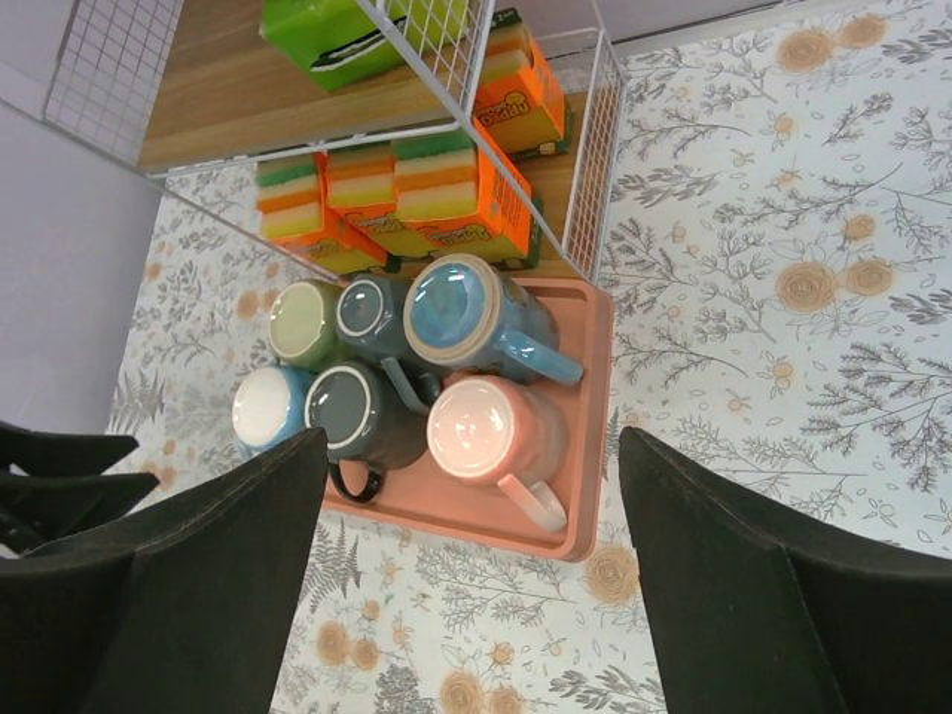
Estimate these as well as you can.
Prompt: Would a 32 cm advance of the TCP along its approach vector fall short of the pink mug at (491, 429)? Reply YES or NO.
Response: NO

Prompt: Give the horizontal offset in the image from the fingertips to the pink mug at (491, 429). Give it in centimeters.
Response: Maybe 1.1 cm to the right.

